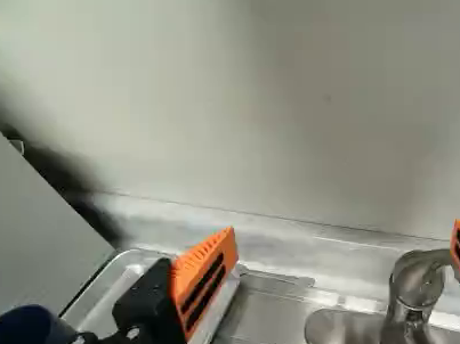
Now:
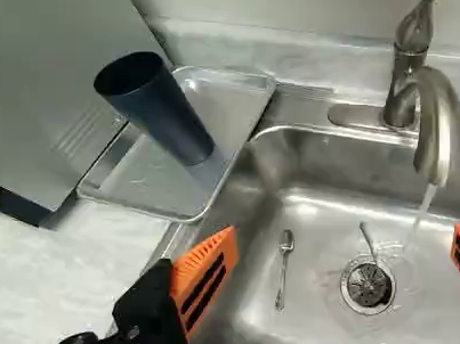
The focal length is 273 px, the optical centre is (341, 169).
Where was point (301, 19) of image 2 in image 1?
[274, 208]
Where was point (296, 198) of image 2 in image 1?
out of view
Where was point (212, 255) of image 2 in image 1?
on the gripper
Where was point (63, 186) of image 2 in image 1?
out of view
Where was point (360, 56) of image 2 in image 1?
[347, 251]
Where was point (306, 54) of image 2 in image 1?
[280, 244]
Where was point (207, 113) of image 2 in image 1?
hidden
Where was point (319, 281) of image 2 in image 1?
out of view
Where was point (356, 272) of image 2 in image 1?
out of view
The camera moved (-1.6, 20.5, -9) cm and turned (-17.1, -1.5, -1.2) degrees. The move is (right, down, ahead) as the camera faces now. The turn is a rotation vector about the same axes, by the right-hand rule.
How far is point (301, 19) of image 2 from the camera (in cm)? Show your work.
Same point in image 1: (274, 208)
Lens distortion: small
Without the rotation = (274, 208) rotated by (17.1, 1.5, 1.2) degrees = (281, 125)
Parallax in y = 125 − 19 = 106 px
Pixels from centre = 125 − 169 = -44 px
Depth = (focal length × move down − pixels from centre × move ahead) ÷ parallax = (273 × 20.5 − (-44) × (-9)) ÷ 106 = (5596.5 − 396) ÷ 106 = 5200.5 ÷ 106 = 49.1 cm
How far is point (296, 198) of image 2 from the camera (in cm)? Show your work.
Same point in image 1: out of view, so can't triangulate
Estimated depth ≈ 63.9 cm
